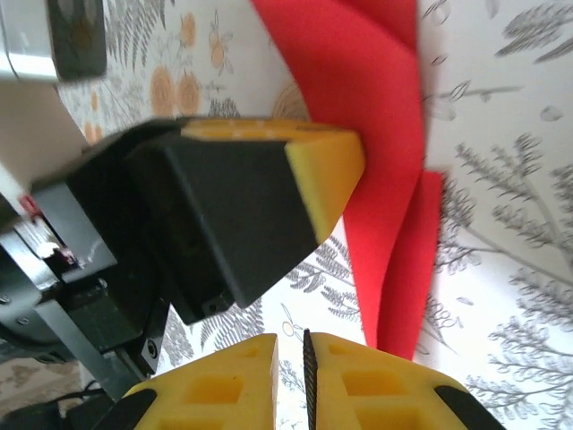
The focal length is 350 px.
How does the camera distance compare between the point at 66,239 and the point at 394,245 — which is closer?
the point at 66,239

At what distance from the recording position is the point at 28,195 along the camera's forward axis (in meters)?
0.083

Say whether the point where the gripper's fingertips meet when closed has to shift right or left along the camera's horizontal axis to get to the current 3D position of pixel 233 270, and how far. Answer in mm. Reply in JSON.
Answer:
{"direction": "left", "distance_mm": 19}

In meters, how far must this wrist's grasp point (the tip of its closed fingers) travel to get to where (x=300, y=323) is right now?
0.087

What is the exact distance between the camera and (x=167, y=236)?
107 mm

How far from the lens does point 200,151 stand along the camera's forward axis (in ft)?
0.307

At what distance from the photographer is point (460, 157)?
0.109 metres

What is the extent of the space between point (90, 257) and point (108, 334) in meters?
0.020

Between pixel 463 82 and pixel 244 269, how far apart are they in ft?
0.288

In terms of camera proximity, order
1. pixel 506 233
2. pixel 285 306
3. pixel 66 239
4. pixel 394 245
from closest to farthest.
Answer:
pixel 66 239, pixel 506 233, pixel 394 245, pixel 285 306

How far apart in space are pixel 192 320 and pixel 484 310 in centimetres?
9.6

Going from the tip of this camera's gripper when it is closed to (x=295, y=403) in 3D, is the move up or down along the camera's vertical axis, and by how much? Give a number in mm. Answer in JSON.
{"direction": "down", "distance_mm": 68}

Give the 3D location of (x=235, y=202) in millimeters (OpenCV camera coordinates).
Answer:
(-15, -3, 101)

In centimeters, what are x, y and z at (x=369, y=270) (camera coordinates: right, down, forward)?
(3.1, 2.1, 13.6)

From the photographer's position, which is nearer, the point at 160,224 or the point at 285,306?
the point at 160,224

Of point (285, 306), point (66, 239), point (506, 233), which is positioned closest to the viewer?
point (66, 239)

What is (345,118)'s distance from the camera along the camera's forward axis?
0.441ft

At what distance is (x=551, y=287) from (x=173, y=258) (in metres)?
0.111

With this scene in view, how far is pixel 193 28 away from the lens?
21.2 centimetres

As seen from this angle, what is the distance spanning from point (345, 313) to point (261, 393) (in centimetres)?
9.9

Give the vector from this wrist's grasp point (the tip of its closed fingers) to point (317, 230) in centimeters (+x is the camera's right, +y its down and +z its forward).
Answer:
(0.8, -3.1, 1.7)

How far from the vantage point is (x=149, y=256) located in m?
0.107

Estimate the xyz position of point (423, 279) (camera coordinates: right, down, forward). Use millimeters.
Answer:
(47, 23, 122)

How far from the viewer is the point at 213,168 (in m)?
0.096

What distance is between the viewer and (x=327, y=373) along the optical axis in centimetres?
6.7

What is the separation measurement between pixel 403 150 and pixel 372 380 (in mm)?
78
